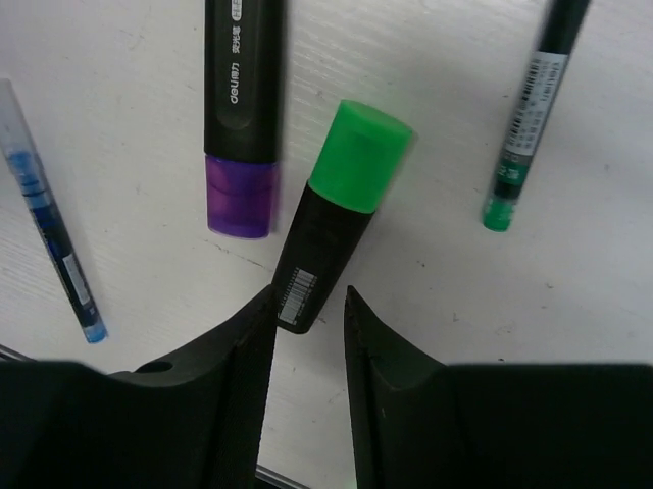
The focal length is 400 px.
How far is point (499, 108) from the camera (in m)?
0.131
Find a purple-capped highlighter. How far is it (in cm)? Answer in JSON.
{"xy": [246, 35], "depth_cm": 12.4}
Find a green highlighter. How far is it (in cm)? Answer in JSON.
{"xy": [365, 143], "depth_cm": 13.2}
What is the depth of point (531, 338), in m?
0.173
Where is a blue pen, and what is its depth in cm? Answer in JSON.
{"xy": [16, 143], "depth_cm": 17.7}
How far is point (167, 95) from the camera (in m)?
0.153
